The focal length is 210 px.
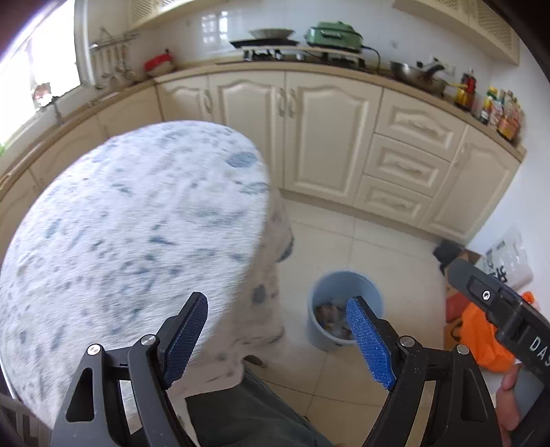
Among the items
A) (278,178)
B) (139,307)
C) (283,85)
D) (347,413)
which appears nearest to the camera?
(139,307)

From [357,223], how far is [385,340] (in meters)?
1.089

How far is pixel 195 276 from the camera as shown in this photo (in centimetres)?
15.8

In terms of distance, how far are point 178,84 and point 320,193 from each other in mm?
1018

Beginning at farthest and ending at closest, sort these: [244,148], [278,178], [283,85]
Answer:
[278,178], [283,85], [244,148]

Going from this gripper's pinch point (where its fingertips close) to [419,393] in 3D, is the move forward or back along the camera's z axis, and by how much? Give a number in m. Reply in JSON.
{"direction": "back", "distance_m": 0.089}

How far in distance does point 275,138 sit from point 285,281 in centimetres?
68.7

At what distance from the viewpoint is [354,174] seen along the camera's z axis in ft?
3.187

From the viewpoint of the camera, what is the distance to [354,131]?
2.622ft

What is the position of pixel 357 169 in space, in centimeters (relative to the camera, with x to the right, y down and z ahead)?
(39.9, -34.5, 94.2)

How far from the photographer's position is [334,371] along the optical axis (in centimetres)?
64.0

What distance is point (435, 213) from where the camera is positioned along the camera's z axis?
91.3cm

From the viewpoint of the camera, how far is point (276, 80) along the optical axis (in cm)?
73.2

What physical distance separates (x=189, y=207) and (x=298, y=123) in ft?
2.811

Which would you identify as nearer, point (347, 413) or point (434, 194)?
point (347, 413)

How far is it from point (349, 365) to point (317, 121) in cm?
99.9

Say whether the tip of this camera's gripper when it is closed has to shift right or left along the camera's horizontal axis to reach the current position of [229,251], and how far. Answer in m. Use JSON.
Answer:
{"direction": "left", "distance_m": 0.037}

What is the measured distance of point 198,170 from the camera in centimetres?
25.0

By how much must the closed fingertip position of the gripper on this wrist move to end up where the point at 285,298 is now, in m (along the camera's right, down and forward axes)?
(0.043, 0.195, 0.699)

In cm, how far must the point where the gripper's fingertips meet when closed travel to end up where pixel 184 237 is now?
10.4

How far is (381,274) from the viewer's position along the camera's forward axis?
0.886 metres

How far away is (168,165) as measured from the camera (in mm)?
265

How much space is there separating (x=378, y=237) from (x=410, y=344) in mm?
1073

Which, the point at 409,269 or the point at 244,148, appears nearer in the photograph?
the point at 244,148

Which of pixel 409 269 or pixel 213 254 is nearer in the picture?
pixel 213 254

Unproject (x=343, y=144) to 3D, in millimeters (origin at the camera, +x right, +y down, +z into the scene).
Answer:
(315, -438, 872)

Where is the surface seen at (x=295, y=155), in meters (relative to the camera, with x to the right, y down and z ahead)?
(0.105, -0.429, 1.019)
